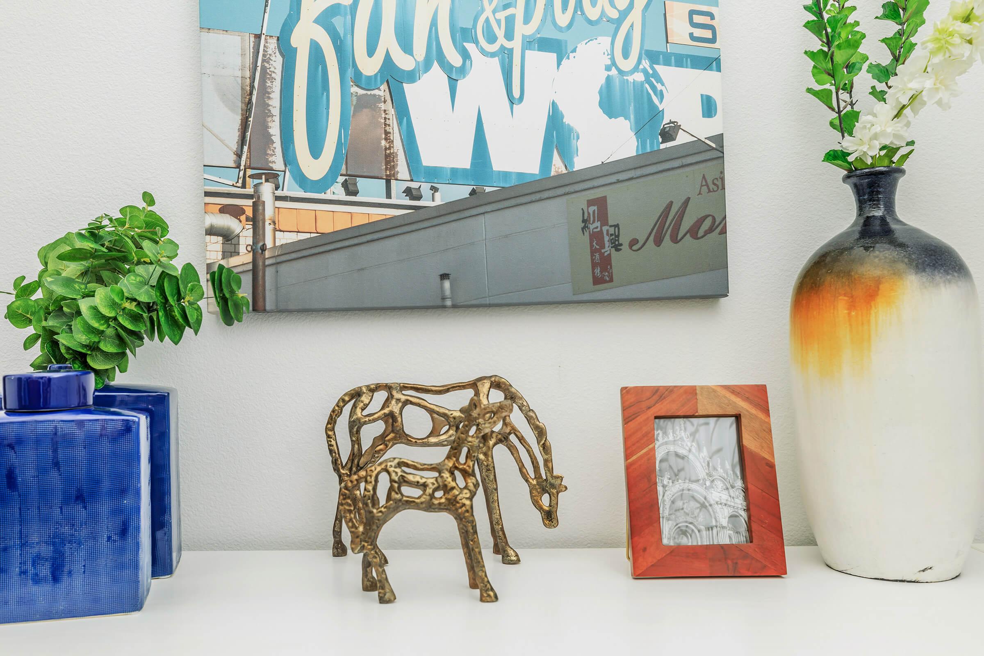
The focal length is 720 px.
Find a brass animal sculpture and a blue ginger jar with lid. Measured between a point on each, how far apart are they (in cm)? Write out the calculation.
Brass animal sculpture: pixel (445, 437), depth ≈ 72.9 cm
Blue ginger jar with lid: pixel (158, 467), depth ≈ 72.0 cm
Gap across the image ≈ 28.8 cm
Depth gap = 72.9 - 72.0 = 0.9 cm
Straight-line distance = √(gap across the image² + depth gap²) = √(28.8² + 0.9²) = 28.8 cm
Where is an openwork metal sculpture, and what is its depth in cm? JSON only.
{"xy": [437, 486], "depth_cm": 62.3}
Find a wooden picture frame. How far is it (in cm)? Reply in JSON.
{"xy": [754, 479], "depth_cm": 72.5}
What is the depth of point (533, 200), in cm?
82.3
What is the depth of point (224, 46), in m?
0.82
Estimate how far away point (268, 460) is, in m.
0.84
